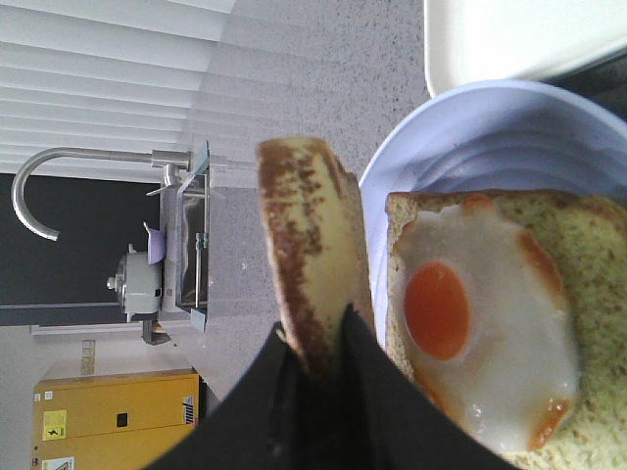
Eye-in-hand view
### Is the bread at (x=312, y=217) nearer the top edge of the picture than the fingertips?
Yes.

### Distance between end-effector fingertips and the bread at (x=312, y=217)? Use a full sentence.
From the fingertips, the distance to the bread at (x=312, y=217) comes to 3.5 centimeters.

